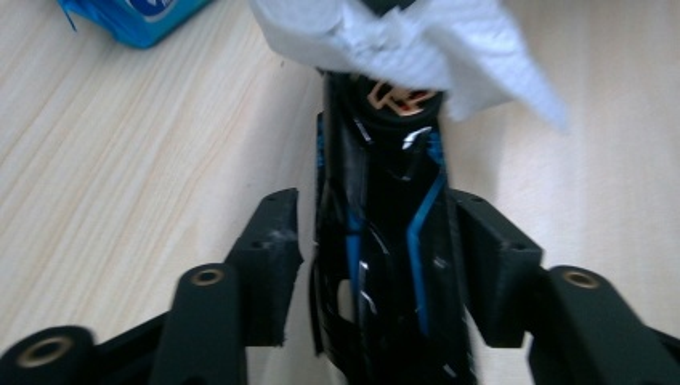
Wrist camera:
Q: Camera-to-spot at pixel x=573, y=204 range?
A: 13.4 centimetres
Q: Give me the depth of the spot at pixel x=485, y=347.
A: 11.4 centimetres
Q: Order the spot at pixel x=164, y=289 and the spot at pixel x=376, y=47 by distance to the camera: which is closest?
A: The spot at pixel x=376, y=47
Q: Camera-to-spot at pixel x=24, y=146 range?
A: 17.5 centimetres
